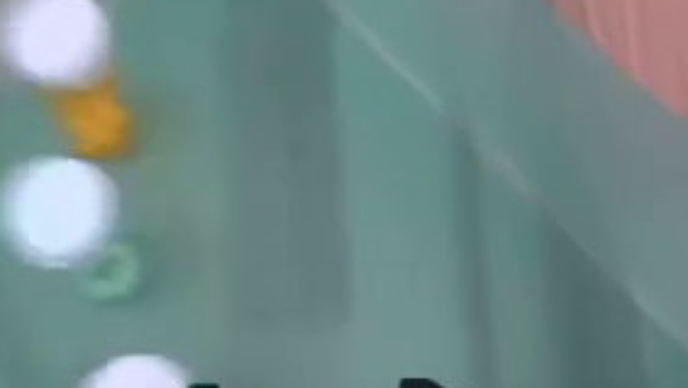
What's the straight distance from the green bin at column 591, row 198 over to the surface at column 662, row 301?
38 mm

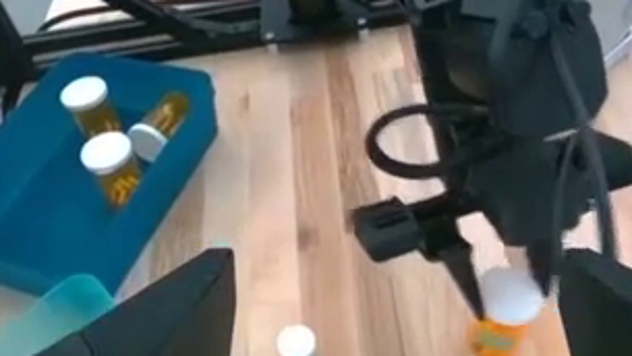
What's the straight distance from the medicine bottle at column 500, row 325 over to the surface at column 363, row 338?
111 mm

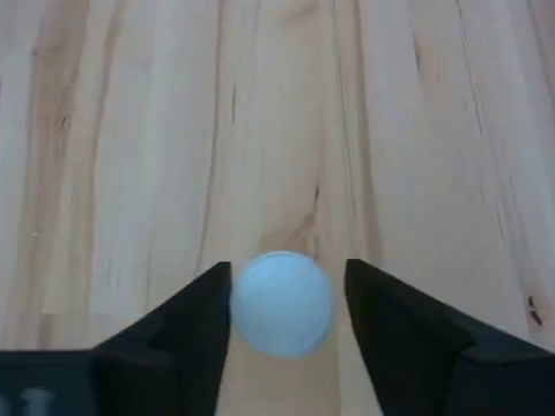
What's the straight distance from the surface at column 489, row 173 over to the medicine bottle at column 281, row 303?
117 mm

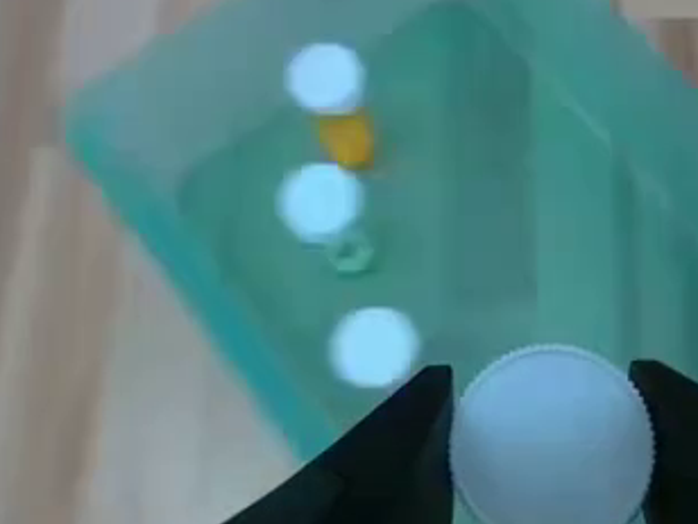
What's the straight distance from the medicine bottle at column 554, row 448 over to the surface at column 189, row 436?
243 mm

